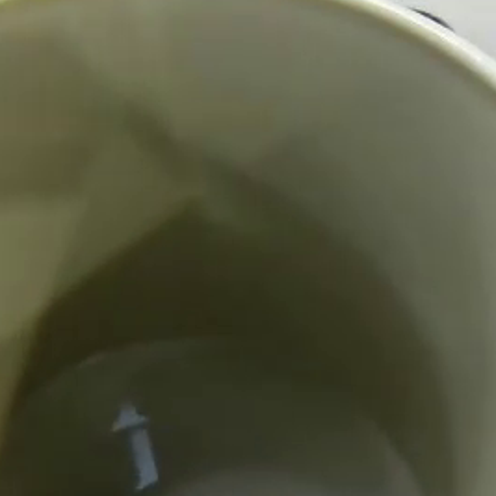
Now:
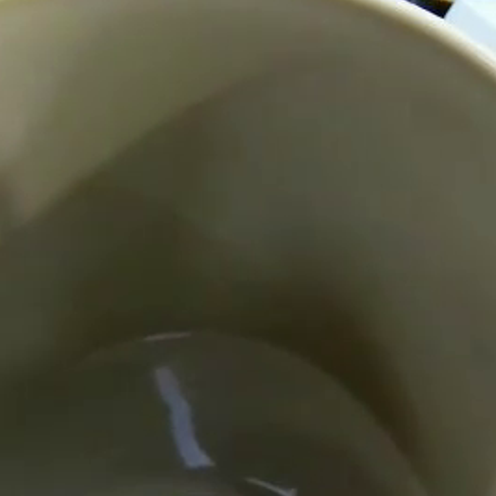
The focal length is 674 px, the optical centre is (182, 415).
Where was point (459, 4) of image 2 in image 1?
out of view
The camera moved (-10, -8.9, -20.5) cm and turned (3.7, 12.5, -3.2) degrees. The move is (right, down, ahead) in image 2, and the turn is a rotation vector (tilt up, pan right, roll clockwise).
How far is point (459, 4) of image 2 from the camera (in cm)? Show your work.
Same point in image 1: out of view, so can't triangulate
Depth: about 203.8 cm
